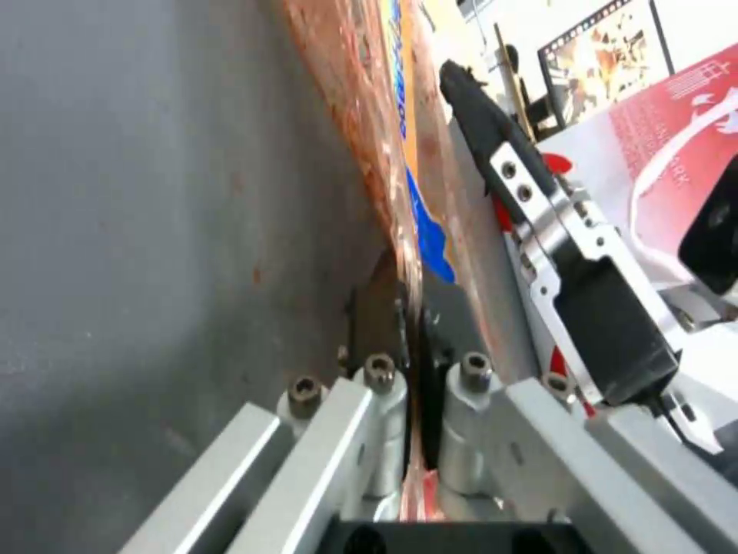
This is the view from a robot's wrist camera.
Q1. So how far away from us is pixel (86, 179) in this picture? Round it. Reply in plain English.
A1. From the lens, pixel (86, 179) is about 8 cm away.

Q2. How far back from the lens is pixel (571, 229)? Round it. Reply in plain English.
A2. The camera sees pixel (571, 229) at a depth of 15 cm.

Q3. What's the camera's distance to pixel (350, 188)? Round it. Reply in plain English.
A3. The camera is separated from pixel (350, 188) by 18 cm.

Q4. What distance is pixel (53, 435) from the camera at? Round it. Reply in plain English.
A4. Seen from the camera, pixel (53, 435) lies at a depth of 7 cm.

Q5. Tell me: pixel (327, 256) or pixel (358, 33), which is nearer the camera? Reply in plain English.
A5. For pixel (327, 256) versus pixel (358, 33), closer to the camera is pixel (358, 33).

Q6. Estimate, in the real 3D scene, the distance from pixel (327, 256) to pixel (86, 179). Round it. Reply in plain English.
A6. The vector from pixel (327, 256) to pixel (86, 179) has a length of 8 cm.

